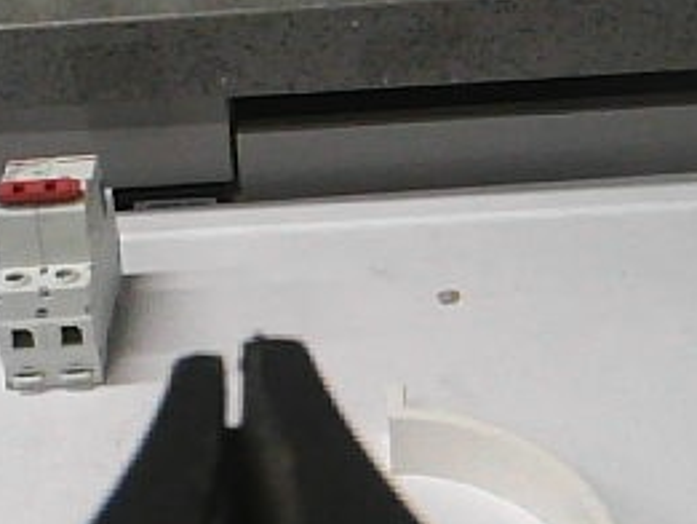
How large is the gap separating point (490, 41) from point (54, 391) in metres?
0.23

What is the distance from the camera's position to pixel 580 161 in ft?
2.00

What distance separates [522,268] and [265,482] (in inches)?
18.06

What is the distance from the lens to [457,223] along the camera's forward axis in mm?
581

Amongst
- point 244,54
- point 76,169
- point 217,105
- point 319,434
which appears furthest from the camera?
point 217,105

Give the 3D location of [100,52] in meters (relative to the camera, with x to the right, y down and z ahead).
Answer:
(-0.106, -0.089, 0.551)

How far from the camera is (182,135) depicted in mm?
595

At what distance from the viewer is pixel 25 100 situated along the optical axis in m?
0.56

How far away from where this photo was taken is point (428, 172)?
610 millimetres

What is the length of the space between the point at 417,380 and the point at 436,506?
6.6 cm

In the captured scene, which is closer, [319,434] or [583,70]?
[319,434]

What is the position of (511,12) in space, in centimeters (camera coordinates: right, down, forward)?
(6.9, -10.4, 55.1)

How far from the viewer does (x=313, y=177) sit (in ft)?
2.00

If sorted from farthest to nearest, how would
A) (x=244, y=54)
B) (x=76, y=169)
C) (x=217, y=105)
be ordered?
(x=217, y=105), (x=244, y=54), (x=76, y=169)

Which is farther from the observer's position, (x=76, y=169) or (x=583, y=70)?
(x=583, y=70)

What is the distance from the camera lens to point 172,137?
1.950ft

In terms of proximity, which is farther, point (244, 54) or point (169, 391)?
point (244, 54)

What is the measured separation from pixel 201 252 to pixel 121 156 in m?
0.07

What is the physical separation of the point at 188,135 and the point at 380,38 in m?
0.10

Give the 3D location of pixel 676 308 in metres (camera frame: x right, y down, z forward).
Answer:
(0.122, 0.016, 0.515)

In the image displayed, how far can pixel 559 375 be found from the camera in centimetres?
48.1

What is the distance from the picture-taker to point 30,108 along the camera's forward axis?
1.863 ft
